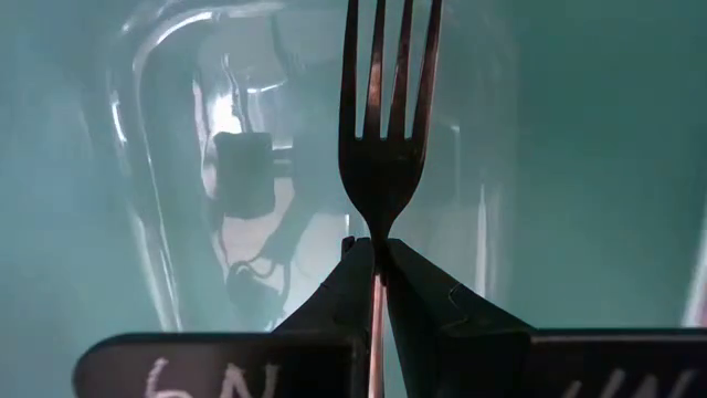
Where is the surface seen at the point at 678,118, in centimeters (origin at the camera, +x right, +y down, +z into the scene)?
(13.4, -3.1, 14.5)

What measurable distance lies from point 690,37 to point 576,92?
0.048 meters

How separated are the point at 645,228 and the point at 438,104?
11.0 cm

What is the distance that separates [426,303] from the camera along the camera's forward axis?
6.9 centimetres

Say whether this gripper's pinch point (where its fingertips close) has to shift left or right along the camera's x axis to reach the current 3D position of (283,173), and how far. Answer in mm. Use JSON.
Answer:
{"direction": "left", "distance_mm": 37}

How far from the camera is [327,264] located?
0.156 m

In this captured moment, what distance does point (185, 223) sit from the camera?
0.147m

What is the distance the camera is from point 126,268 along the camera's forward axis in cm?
15.0

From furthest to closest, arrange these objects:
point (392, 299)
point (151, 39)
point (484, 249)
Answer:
point (484, 249)
point (151, 39)
point (392, 299)

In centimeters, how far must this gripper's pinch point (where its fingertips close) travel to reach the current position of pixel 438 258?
5.5

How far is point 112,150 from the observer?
0.445 feet

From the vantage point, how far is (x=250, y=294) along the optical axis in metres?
0.157

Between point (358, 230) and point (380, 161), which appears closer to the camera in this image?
point (380, 161)

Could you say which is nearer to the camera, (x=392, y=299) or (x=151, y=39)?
(x=392, y=299)

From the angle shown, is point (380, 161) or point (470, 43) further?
point (470, 43)

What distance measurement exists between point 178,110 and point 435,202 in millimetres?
108

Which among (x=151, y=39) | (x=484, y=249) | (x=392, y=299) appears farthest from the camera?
(x=484, y=249)

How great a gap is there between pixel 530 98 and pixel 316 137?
8.4cm

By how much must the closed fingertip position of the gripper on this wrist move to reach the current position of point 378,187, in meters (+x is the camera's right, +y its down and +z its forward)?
(-0.002, -0.021, -0.005)

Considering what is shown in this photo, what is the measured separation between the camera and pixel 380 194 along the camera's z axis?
105 mm

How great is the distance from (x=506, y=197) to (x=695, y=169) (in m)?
0.084

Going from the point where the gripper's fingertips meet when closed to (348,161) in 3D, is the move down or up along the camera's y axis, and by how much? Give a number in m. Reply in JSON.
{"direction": "up", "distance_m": 0.028}

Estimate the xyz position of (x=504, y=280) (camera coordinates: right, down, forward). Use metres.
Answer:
(0.066, 0.036, 0.154)

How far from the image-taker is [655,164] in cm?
14.9

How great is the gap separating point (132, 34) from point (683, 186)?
0.227 metres

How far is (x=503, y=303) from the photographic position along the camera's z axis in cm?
15.7

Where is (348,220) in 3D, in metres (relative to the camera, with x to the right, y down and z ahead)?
(-0.001, 0.010, 0.151)
